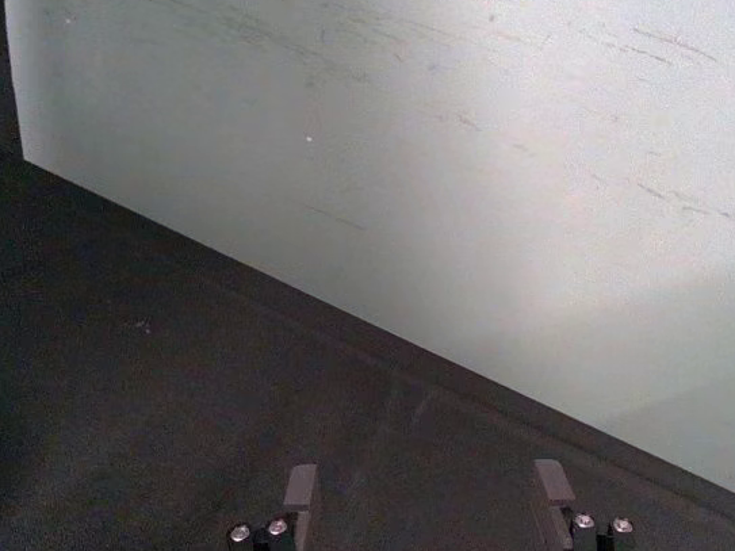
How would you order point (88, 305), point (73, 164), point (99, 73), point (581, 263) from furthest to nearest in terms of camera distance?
point (73, 164)
point (99, 73)
point (581, 263)
point (88, 305)

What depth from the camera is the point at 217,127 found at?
2.496 ft

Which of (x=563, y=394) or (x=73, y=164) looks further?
(x=73, y=164)

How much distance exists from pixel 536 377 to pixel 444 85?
0.40m

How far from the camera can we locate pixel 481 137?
0.64 m

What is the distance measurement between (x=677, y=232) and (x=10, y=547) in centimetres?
64.8

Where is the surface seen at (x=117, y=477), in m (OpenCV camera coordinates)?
(-0.119, 0.096, 0.256)

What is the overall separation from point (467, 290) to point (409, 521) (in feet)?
1.52

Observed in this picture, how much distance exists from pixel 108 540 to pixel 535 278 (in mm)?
564

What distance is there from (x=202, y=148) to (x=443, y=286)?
39.9cm

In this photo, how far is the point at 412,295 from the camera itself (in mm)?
747

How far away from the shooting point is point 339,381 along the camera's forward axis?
35.7cm

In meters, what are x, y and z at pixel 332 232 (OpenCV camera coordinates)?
(-0.049, -0.061, 0.754)

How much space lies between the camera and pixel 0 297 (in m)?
0.34

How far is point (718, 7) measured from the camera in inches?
20.25

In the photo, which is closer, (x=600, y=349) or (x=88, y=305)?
(x=88, y=305)

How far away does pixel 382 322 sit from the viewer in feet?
2.56

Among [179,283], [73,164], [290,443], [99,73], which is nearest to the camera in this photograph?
[290,443]

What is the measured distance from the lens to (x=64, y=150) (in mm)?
879

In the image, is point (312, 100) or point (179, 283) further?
point (312, 100)

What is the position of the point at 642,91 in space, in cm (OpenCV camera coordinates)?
(29.7, -19.9, 56.3)

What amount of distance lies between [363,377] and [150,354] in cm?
13.7

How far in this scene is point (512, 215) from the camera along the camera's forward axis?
2.163ft
